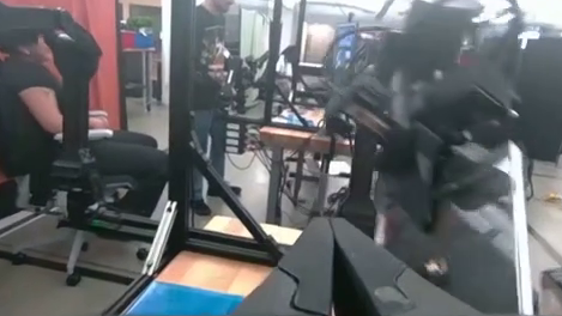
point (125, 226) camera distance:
2.8ft
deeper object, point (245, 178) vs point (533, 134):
point (533, 134)
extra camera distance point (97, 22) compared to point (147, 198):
3.0ft
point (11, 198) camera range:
7.8ft
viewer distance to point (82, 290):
6.2ft
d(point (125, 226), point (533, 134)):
16.2ft
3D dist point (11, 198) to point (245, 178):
5.0ft
